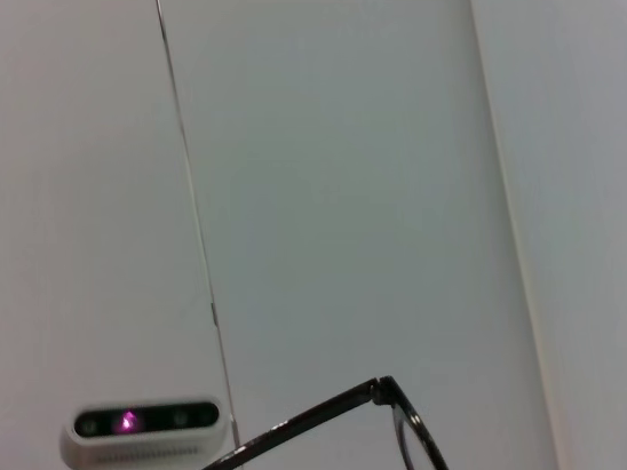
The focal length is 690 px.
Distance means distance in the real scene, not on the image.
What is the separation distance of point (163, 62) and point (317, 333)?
352 mm

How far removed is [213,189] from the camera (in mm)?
783

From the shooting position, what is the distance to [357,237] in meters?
0.813

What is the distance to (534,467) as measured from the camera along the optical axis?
825 millimetres

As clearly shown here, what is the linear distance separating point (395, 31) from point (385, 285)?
30.8 cm

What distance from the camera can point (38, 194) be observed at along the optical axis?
2.450 ft

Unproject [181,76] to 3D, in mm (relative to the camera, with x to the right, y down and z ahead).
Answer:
(-149, -179, 788)

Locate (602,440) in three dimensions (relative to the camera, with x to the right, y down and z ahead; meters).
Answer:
(0.303, 0.217, 0.727)

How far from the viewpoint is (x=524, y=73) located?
2.554 feet

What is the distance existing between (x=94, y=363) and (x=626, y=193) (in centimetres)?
56.3

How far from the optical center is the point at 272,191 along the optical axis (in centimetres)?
79.7

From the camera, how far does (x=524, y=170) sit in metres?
0.794

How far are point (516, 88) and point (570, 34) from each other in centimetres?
10.0

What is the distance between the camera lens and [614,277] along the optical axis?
0.679 metres

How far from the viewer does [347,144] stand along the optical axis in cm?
82.0

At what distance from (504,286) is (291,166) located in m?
0.296

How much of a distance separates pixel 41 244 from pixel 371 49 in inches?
17.11

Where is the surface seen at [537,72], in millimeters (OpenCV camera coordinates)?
(244, -177, 757)
